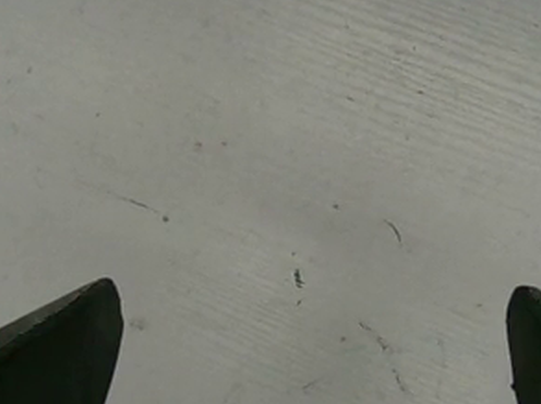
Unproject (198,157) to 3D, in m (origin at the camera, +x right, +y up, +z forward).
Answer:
(-0.030, 0.019, 0.311)

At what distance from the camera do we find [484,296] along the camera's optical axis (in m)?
0.296

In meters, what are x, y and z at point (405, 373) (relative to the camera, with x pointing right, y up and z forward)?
(0.058, -0.074, 0.304)

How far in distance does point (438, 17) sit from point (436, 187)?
69 mm

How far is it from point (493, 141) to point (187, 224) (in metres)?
0.133

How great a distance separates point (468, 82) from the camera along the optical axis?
29.1cm

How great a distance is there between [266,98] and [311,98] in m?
0.018

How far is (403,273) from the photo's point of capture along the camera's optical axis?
30.1 centimetres

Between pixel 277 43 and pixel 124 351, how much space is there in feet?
0.488

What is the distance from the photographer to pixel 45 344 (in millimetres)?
119

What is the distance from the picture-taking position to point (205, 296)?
12.41 inches

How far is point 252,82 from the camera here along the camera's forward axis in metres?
0.305

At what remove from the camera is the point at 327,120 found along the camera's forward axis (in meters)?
0.301

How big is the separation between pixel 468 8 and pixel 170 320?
0.181 meters

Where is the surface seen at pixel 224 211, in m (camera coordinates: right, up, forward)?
(-0.019, -0.004, 0.311)

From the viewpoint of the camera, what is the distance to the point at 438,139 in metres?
0.294

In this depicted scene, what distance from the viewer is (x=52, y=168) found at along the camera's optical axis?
321 millimetres

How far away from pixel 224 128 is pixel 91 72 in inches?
2.41
